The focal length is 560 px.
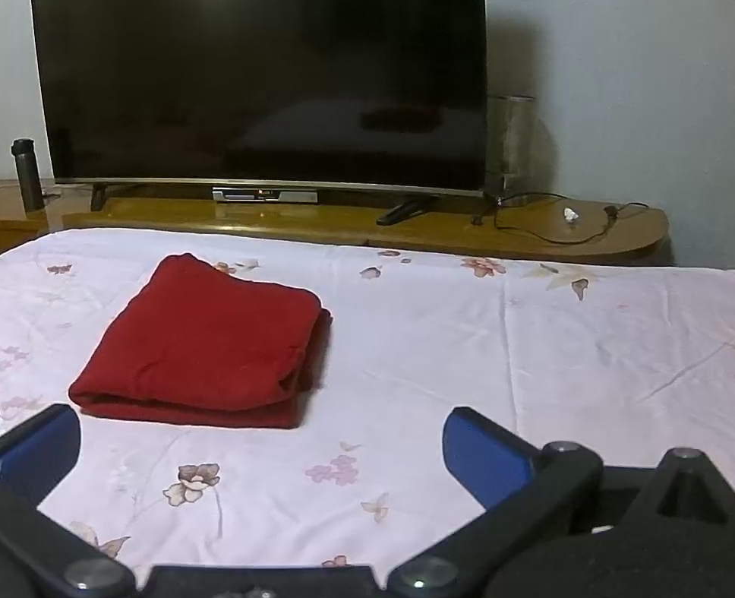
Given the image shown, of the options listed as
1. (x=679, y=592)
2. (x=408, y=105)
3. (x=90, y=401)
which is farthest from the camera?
(x=408, y=105)

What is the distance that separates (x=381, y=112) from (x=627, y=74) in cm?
68.4

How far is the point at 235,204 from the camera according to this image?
1.374m

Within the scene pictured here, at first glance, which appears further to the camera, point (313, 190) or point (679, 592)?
point (313, 190)

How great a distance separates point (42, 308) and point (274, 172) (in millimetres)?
763

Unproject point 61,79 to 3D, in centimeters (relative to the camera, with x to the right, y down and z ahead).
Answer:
(-79.7, -59.1, 128.2)

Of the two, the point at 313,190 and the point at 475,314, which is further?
the point at 313,190

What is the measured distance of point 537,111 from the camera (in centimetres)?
139.1

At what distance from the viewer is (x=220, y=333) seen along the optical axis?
1.862 ft

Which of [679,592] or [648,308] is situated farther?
[648,308]

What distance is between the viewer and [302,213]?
132.4 centimetres

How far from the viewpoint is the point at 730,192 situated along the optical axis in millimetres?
1368

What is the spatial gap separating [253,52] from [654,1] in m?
1.035

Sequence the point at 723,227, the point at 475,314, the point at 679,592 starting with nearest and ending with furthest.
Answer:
the point at 679,592 → the point at 475,314 → the point at 723,227

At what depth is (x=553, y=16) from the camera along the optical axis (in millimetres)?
1273

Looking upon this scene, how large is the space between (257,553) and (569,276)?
0.608m

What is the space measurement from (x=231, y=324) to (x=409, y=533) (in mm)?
297

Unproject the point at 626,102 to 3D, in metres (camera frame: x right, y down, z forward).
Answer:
(0.701, -0.498, 1.332)

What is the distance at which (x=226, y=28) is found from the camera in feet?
3.855

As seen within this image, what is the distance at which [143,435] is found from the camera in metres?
0.470

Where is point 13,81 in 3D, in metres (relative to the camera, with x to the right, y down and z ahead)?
(-1.169, -0.741, 1.552)

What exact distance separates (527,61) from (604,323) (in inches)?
35.93

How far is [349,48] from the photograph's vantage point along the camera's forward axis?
116.2 cm
